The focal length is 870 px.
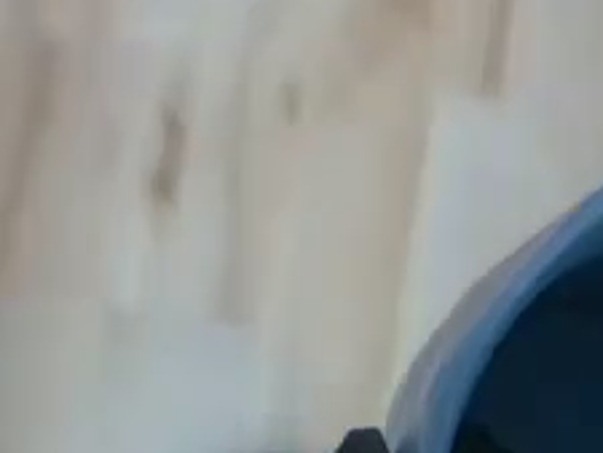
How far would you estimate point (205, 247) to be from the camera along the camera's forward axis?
278 millimetres

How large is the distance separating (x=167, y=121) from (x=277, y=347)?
83mm

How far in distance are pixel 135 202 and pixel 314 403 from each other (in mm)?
87

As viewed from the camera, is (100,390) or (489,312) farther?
(100,390)

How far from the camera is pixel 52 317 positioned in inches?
10.83

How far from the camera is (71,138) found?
0.954 ft

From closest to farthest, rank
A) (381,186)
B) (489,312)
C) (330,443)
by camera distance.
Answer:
(489,312)
(330,443)
(381,186)

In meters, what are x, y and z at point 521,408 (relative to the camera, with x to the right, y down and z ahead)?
(0.037, 0.030, 0.142)

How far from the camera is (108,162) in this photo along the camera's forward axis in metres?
0.288

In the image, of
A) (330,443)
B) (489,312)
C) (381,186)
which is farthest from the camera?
(381,186)

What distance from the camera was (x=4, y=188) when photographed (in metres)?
0.288

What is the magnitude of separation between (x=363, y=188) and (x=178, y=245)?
62 millimetres

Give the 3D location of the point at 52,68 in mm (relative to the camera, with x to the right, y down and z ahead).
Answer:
(-83, -52, 298)

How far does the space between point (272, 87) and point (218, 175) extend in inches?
1.35

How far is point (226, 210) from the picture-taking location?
28.1cm

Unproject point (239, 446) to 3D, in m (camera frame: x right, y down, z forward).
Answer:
(-0.019, 0.067, 0.261)

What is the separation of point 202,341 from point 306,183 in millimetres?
60

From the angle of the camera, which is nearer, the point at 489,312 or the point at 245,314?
the point at 489,312

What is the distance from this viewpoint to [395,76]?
289 mm

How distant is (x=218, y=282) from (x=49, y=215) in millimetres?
60

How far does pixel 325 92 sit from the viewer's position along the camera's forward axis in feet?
0.949

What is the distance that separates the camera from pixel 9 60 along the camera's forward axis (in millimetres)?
299
